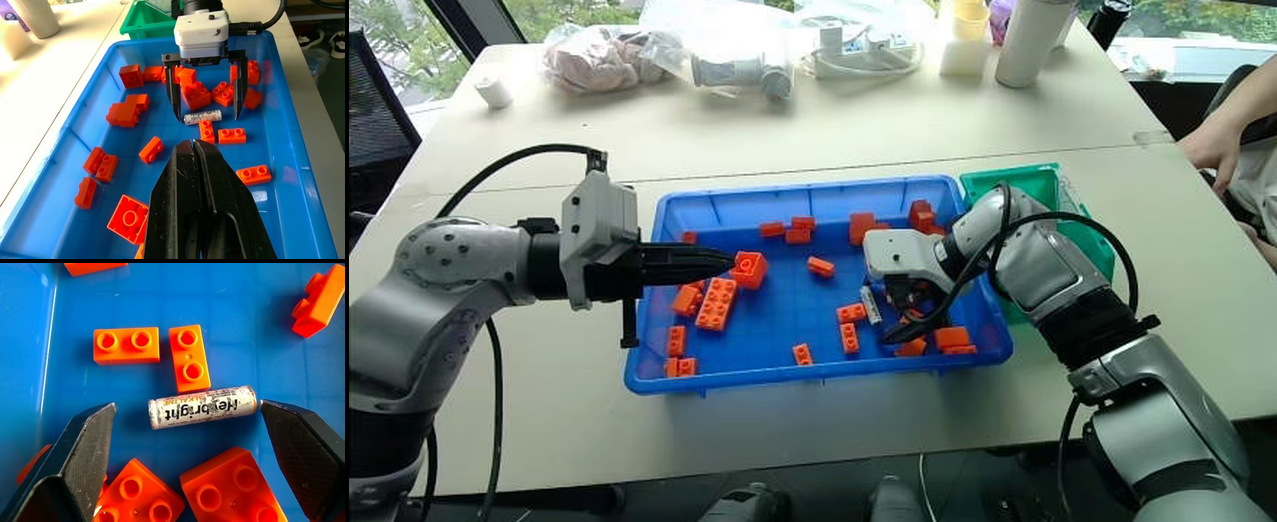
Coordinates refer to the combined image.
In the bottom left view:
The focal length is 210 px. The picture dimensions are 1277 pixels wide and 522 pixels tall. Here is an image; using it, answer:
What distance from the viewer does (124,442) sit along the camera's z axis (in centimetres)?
10.1

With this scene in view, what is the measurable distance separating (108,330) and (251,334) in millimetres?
71

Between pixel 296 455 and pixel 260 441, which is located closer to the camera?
pixel 296 455

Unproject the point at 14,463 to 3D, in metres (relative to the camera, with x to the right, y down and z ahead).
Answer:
(-0.065, 0.030, 0.088)

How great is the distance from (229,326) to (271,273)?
0.040 meters

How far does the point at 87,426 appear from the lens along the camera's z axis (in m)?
0.070

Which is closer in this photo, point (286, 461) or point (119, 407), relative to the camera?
point (286, 461)

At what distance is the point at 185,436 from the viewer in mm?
102

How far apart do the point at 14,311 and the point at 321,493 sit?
130 mm

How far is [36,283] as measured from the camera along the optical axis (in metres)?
0.101

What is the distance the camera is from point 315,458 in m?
0.063

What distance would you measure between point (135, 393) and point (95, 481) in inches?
1.75

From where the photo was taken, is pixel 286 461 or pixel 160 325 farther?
pixel 160 325

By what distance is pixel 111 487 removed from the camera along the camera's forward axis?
89 millimetres

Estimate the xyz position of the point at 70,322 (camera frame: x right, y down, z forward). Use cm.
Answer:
(-5.2, -3.6, 11.0)

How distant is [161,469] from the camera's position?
3.91 inches

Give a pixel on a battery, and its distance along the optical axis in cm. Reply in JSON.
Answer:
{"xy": [201, 407], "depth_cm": 9.1}

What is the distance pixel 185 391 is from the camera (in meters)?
0.096
